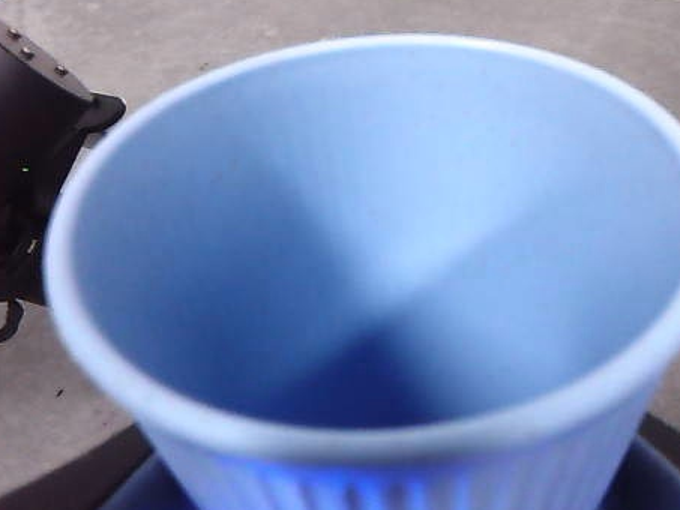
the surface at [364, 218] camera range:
0.122 m
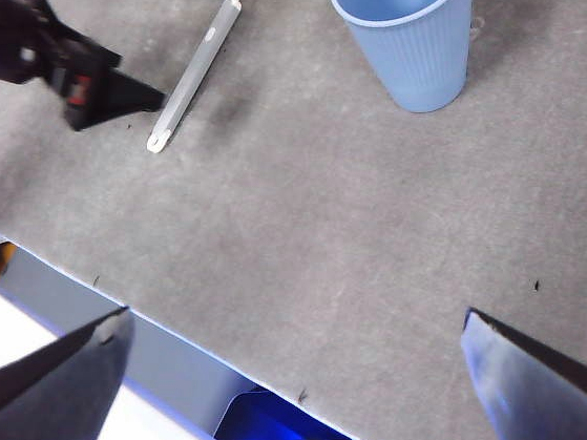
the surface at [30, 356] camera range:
0.098 m
